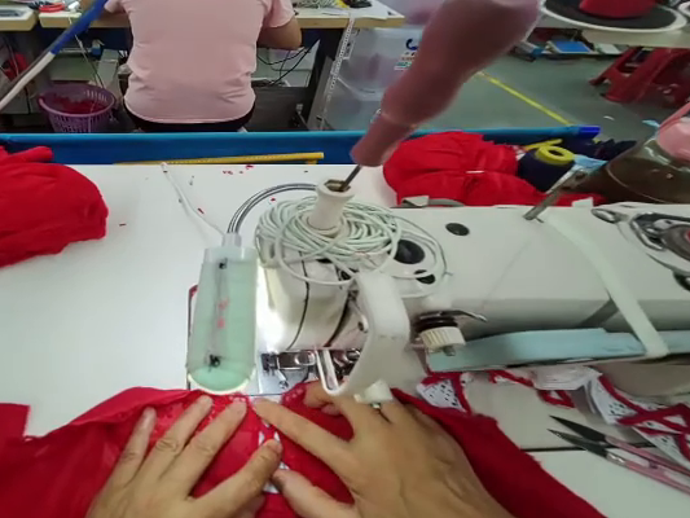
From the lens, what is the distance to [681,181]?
0.588 m

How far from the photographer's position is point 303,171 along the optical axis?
0.561m

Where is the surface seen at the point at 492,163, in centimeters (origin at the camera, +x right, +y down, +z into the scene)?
(15.7, -14.3, 49.9)

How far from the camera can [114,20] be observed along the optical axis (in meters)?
0.764

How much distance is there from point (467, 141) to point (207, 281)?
439 millimetres

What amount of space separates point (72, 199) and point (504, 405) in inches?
17.56

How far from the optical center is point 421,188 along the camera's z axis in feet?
1.569

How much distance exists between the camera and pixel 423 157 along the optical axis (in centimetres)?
50.0

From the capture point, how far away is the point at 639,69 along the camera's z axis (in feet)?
9.433

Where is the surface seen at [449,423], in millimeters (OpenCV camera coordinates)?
(65, 147, 353)

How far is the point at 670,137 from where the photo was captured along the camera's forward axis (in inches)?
19.88

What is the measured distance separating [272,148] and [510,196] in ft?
1.201

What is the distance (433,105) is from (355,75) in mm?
1721

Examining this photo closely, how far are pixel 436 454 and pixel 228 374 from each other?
0.656 ft

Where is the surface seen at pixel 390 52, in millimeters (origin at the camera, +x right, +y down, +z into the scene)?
(182, -1012, 1489)

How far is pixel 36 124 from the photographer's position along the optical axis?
1351 millimetres

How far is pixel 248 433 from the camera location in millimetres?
330
